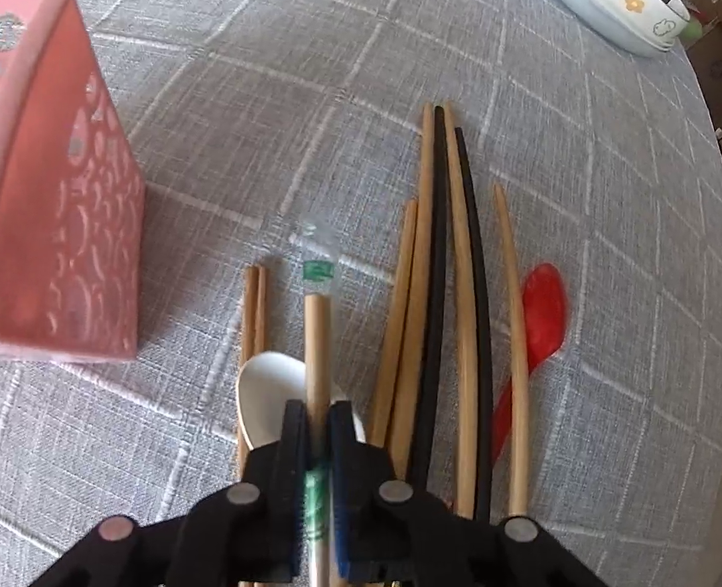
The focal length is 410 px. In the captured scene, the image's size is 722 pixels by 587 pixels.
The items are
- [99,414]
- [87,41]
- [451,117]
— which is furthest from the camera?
[451,117]

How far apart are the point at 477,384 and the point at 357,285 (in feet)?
0.19

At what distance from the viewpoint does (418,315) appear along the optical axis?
0.481 feet

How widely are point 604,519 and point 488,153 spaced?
0.628 feet

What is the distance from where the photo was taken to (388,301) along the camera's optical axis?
150 millimetres

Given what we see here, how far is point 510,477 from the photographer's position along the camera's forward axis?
146mm

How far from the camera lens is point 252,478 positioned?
0.268ft

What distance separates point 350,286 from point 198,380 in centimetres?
6.3

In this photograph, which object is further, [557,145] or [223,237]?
[557,145]

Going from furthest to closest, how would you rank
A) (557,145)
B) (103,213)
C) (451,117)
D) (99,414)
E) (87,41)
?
(557,145) → (451,117) → (99,414) → (103,213) → (87,41)

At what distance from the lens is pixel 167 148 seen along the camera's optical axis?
0.461 feet

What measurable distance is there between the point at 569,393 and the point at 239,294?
146 millimetres

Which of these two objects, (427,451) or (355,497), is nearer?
(355,497)

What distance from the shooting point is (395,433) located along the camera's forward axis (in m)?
0.13

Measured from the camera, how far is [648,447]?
17.4 centimetres

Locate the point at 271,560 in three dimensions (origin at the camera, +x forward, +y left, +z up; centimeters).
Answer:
(6.0, 1.5, -4.7)

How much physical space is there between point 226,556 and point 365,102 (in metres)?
0.17

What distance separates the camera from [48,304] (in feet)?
0.19

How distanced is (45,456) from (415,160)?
0.616 feet

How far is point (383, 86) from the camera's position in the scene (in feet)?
0.57

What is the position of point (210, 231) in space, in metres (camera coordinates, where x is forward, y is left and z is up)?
(0.138, 0.054, 0.023)

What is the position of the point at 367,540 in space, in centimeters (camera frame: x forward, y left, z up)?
(6.7, -0.2, -4.6)

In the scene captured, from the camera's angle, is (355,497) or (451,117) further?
(451,117)
